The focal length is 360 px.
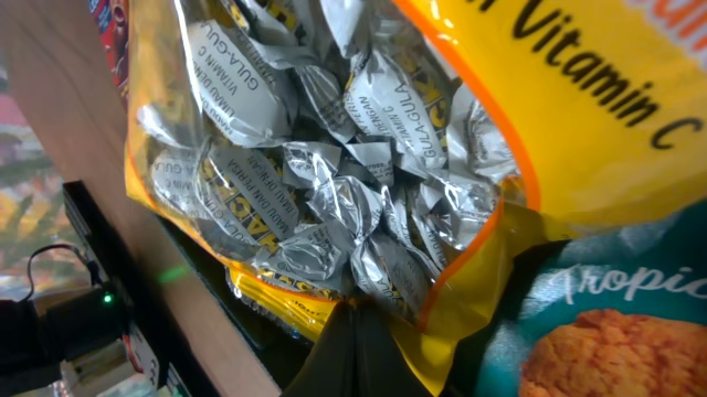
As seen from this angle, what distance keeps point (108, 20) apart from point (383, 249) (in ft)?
0.724

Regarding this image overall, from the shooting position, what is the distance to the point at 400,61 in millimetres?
70

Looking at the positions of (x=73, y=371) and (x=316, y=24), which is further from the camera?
(x=73, y=371)

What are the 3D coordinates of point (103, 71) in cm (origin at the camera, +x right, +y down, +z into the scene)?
(-23.7, -12.1, 34.1)

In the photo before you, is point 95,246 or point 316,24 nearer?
point 316,24

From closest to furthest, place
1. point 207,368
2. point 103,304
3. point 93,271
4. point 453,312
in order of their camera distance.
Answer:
point 453,312 → point 207,368 → point 103,304 → point 93,271

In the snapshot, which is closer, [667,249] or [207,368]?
[667,249]

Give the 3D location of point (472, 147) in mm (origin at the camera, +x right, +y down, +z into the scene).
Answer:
(24, -10, 70)

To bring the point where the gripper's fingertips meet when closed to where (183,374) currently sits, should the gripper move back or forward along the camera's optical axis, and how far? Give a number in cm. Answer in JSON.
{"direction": "forward", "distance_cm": 26.5}

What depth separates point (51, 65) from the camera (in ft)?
1.482

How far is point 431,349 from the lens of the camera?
8.9 cm

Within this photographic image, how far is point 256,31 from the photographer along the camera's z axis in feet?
0.259

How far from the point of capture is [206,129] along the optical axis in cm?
8.7

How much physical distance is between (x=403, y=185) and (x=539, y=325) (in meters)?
0.045

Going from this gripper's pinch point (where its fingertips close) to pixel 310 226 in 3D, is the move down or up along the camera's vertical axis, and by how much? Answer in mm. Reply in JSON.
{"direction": "up", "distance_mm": 27}

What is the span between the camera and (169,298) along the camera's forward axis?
0.377 m

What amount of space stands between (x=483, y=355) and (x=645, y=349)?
0.119ft

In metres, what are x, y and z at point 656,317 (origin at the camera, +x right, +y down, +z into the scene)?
(0.058, 0.023, 0.067)

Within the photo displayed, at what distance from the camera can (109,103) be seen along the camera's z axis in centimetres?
35.2

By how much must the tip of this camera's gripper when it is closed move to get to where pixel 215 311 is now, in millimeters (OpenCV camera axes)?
(-116, 65, 215)

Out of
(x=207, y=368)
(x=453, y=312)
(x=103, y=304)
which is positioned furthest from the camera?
(x=103, y=304)

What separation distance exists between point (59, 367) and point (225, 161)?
0.415 meters

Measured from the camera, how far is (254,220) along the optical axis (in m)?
0.090

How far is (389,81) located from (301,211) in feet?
0.130

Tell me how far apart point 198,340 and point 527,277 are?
0.355 metres

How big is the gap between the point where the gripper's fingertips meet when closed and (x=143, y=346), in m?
0.381

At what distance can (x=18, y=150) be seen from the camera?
1.000 m
